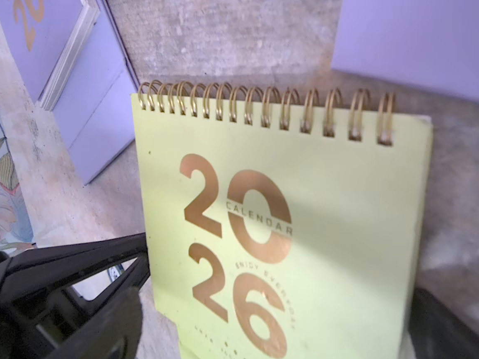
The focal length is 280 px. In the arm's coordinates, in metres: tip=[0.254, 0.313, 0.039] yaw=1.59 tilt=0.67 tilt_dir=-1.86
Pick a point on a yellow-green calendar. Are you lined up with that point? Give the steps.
Yellow-green calendar: at (282, 183)
Where the gripper would land, going straight down: (295, 291)
Offset right in the image ≈ -0.007 m
Offset up in the image ≈ 0.038 m
Image right, in the arm's axes = (cos(yaw), sin(yaw)) = (cos(1.59), sin(1.59)) = (-0.019, 1.000)
Image up, in the arm's axes = (-sin(yaw), cos(yaw)) = (-1.000, -0.019)
Move = offset right × image right + offset up × image up = -0.007 × (-0.019, 1.000) + 0.038 × (-1.000, -0.019) = (-0.038, -0.008) m
New position = tip + move = (0.254, 0.313) + (-0.038, -0.008) = (0.216, 0.305) m
Length of the move = √((-0.038)² + (-0.008)²) = 0.039 m
Lined up (within 0.02 m)? 0.039 ≥ 0.02, so no
